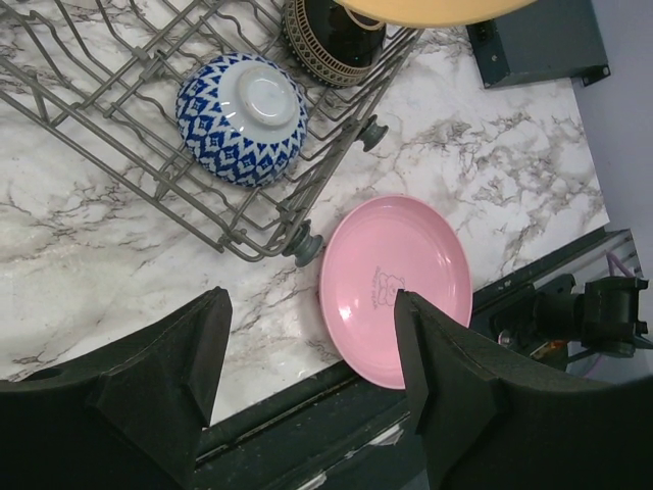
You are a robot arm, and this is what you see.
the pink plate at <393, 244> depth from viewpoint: 0.437 m
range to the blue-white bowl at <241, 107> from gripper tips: 0.209 m
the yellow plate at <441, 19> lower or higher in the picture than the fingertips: higher
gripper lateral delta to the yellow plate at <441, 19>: 0.064 m to the right
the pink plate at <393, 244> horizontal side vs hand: right
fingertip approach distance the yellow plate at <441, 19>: 0.139 m
